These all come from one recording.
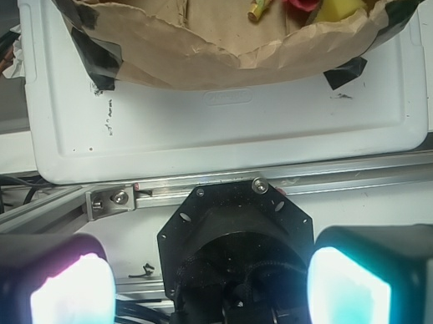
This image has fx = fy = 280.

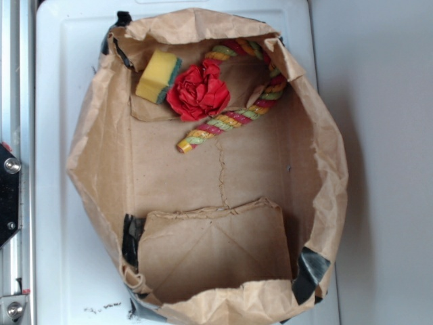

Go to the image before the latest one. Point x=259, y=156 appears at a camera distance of 28.4 cm.
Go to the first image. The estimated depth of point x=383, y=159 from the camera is 28.9 cm.
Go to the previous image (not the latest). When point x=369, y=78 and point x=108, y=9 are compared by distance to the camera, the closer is point x=108, y=9.
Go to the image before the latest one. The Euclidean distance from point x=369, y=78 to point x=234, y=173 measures 17.4 cm.
